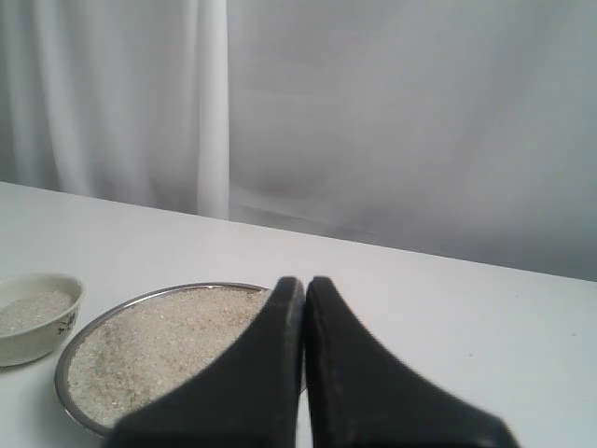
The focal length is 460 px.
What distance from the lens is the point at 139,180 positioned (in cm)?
103.0

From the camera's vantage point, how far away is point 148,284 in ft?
1.994

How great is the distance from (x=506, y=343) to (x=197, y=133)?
0.660 metres

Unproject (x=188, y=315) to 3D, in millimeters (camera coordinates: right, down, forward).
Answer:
(-115, 116, 489)

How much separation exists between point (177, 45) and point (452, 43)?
0.489m

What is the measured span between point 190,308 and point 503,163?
1.756ft

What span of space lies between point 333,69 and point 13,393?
0.635m

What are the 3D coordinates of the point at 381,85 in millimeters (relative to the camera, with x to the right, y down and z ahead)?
(140, -202, 770)

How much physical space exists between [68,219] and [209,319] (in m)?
0.467

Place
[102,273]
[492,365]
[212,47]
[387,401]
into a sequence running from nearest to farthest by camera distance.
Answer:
[387,401]
[492,365]
[102,273]
[212,47]

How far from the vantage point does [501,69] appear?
69.6 cm

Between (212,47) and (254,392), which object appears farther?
(212,47)

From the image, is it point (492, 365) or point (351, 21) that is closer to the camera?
point (492, 365)

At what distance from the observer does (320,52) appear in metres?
0.789

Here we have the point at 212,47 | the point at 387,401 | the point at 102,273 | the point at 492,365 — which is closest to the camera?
the point at 387,401

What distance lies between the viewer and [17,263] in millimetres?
660

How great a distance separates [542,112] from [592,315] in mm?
304

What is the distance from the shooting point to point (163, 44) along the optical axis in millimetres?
878

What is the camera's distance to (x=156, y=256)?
69.0 centimetres

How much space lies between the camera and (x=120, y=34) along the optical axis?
2.993 feet

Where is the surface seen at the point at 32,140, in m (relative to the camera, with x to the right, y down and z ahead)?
(-0.619, -0.154, 1.083)

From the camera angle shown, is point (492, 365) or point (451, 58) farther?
point (451, 58)

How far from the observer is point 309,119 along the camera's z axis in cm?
83.9
